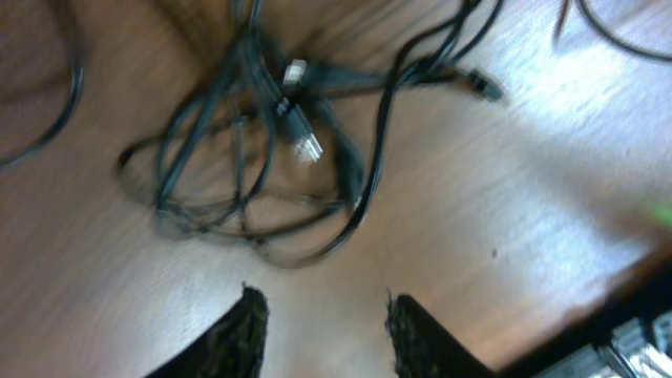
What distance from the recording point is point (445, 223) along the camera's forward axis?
0.754ft

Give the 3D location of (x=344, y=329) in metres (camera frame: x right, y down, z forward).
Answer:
(0.006, 0.106, 0.258)

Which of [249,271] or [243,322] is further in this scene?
[249,271]

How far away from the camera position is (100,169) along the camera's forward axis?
166 millimetres

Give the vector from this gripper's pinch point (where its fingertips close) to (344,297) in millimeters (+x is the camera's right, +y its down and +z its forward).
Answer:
(7, 43, 147)

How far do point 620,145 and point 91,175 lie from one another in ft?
1.058

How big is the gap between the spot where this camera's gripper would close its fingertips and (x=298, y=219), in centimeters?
11.2

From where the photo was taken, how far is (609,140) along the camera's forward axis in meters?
0.227

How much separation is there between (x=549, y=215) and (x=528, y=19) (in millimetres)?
141

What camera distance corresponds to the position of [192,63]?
0.154m

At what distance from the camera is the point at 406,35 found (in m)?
0.168

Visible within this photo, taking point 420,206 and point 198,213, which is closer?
point 198,213

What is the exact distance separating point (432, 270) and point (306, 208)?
11.0 cm

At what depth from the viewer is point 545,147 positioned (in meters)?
0.218

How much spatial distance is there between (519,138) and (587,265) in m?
0.158

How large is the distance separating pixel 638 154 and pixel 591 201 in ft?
0.141

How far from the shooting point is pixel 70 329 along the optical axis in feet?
0.674

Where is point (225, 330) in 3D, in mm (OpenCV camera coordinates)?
(-23, 29, 70)

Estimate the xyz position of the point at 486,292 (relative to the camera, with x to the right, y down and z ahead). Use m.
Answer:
(0.121, 0.083, 0.273)

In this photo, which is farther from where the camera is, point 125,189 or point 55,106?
point 125,189

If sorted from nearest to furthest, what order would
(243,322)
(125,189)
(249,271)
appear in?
(243,322)
(125,189)
(249,271)

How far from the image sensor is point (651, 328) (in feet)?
1.021

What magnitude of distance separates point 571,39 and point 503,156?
0.240ft

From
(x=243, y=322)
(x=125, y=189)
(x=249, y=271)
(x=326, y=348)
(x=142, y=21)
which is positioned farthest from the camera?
(x=326, y=348)

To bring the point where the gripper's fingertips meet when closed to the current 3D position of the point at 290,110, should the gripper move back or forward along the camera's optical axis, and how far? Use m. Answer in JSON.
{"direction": "forward", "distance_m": 0.077}

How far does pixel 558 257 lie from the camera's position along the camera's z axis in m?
0.273

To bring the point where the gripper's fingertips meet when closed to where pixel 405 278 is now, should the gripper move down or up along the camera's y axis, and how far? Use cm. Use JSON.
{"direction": "down", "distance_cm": 3.1}
